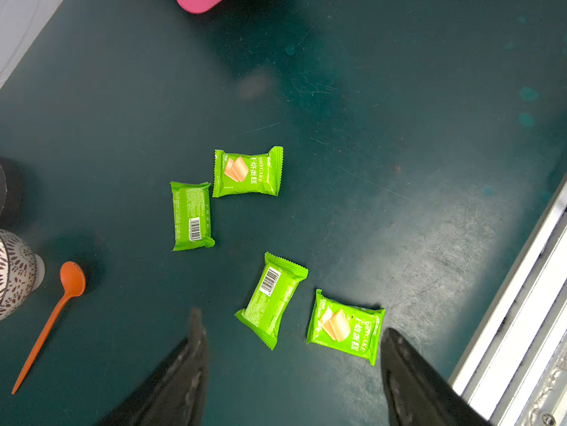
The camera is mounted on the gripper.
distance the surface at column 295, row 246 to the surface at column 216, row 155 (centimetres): 14.0
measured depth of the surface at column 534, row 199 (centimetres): 23.4
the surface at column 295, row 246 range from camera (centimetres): 27.6
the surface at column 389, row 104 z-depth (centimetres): 27.2
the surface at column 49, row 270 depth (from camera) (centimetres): 33.6
